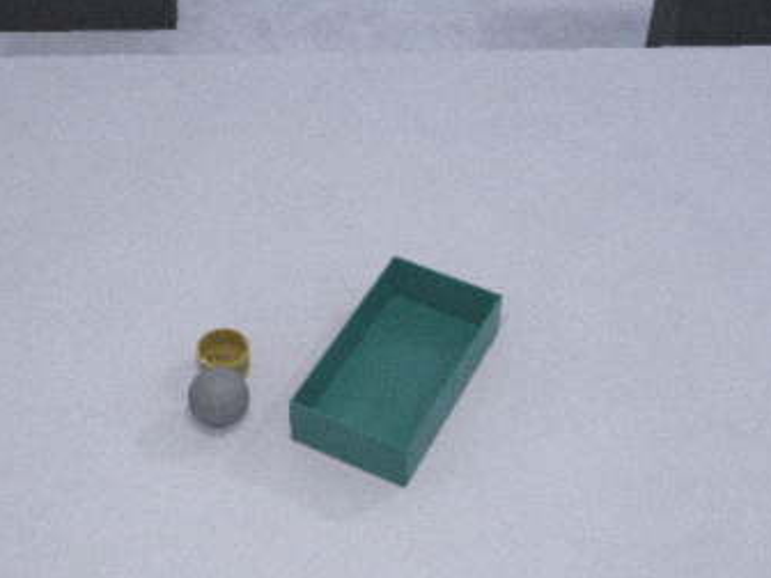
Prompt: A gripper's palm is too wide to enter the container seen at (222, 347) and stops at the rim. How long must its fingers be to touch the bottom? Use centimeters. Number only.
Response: 2

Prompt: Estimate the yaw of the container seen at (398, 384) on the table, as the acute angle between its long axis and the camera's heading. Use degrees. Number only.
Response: 25

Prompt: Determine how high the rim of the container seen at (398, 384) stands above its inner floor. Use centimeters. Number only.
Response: 4

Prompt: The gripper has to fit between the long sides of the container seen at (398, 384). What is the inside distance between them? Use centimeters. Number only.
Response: 9

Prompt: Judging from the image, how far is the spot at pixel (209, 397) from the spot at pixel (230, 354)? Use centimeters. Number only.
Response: 8

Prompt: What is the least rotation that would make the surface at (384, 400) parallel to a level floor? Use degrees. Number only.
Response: 0

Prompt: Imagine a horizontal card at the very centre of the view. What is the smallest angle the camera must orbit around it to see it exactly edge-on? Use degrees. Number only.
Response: 46

